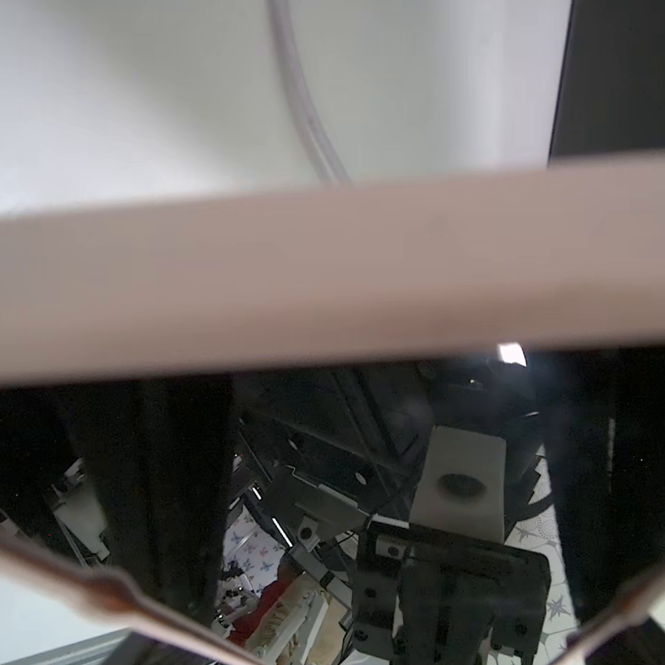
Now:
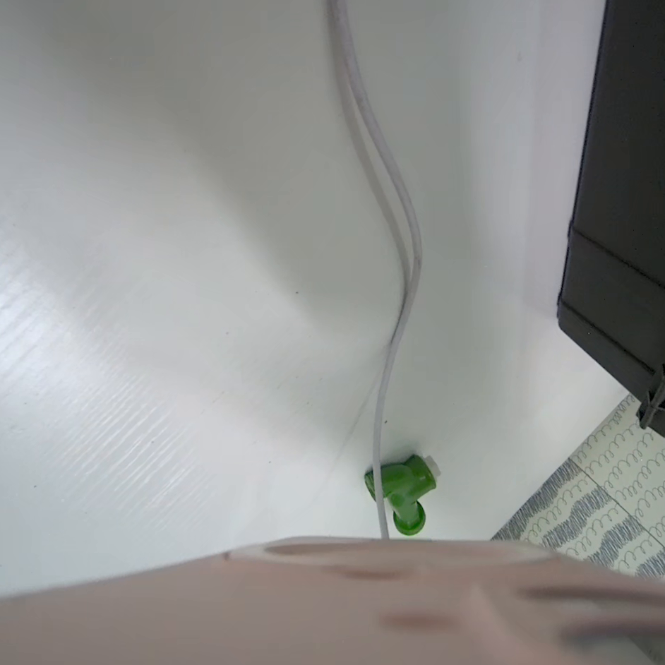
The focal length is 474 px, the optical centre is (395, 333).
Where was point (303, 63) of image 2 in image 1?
[259, 87]
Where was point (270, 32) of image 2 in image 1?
[222, 64]
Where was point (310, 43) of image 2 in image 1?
[264, 66]
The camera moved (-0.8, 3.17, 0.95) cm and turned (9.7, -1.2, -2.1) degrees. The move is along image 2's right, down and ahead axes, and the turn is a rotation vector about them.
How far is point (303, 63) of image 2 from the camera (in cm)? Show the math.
In image 1: (259, 87)
Lens distortion: small, but non-square pixels can throw off triangulation
Depth by eye ~ 14.7 cm
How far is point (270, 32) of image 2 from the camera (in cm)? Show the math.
In image 1: (222, 64)
Lens distortion: small, but non-square pixels can throw off triangulation
Depth by eye ~ 13.7 cm
